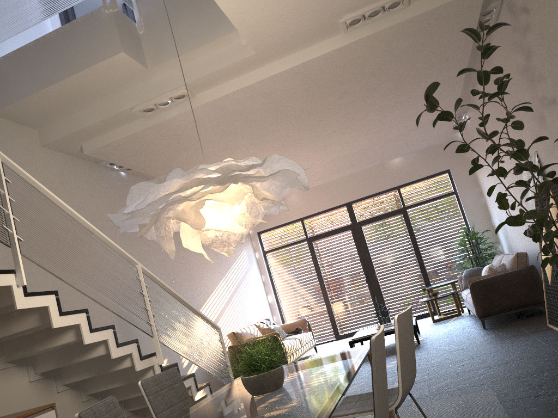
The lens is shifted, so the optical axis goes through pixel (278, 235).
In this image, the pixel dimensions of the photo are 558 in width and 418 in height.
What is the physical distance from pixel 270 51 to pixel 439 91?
319 centimetres

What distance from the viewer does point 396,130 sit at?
27.1 feet

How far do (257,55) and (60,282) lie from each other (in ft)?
10.1

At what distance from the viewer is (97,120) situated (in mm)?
5204

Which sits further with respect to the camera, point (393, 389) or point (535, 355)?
point (535, 355)

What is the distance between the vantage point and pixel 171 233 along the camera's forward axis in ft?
8.81

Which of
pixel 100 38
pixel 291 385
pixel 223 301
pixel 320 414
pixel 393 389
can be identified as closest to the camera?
pixel 320 414

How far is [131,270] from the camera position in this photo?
461cm

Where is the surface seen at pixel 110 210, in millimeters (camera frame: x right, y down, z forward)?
(-2200, -329, 6294)

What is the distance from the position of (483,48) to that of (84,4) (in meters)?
5.03

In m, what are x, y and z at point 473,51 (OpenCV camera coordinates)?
(2.49, -2.36, 6.18)

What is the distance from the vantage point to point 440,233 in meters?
10.4

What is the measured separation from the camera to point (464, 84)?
288 inches

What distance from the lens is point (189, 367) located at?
6969 mm

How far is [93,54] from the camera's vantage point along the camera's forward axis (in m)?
4.53

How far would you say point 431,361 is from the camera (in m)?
5.73

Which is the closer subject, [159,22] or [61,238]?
[61,238]

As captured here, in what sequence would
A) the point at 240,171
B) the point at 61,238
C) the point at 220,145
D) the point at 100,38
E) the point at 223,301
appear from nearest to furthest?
the point at 240,171 < the point at 61,238 < the point at 100,38 < the point at 220,145 < the point at 223,301

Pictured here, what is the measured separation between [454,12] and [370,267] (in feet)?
21.8

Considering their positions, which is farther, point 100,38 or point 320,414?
point 100,38

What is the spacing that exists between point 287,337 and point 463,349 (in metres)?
3.94

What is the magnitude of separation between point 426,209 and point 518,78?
210 inches

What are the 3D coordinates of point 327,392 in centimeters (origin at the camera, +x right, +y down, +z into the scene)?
(21, 69, 211)
